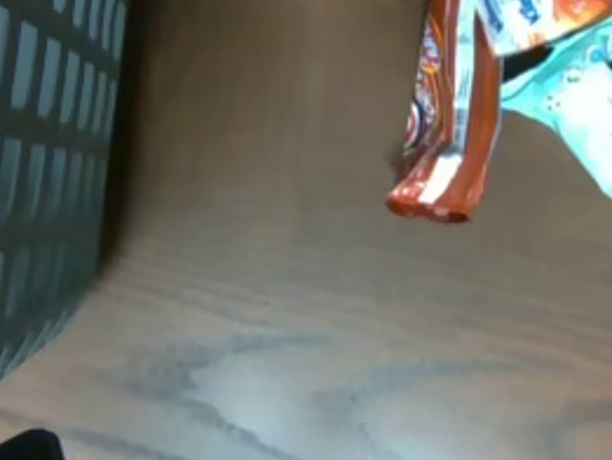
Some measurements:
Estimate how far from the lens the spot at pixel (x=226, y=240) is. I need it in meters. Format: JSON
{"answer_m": 0.415}
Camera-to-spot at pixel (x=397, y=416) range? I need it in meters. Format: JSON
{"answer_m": 0.409}
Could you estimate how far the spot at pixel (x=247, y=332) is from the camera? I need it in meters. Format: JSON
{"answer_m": 0.415}
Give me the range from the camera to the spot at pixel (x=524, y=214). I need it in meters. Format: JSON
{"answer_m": 0.401}
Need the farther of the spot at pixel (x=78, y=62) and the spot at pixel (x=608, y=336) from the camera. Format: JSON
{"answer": "spot at pixel (x=608, y=336)"}
